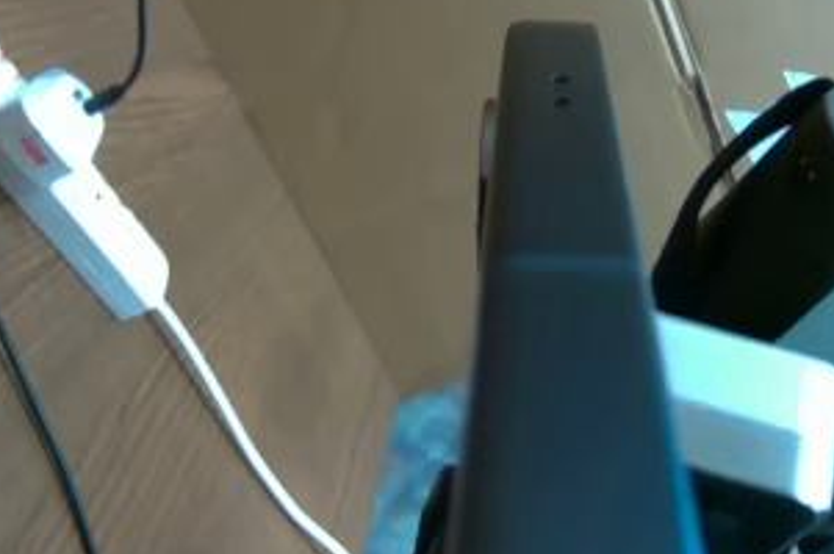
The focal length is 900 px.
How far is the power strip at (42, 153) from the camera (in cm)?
50.3
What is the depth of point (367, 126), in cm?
95.0
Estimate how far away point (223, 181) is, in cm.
81.6
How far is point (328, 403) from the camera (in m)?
0.846
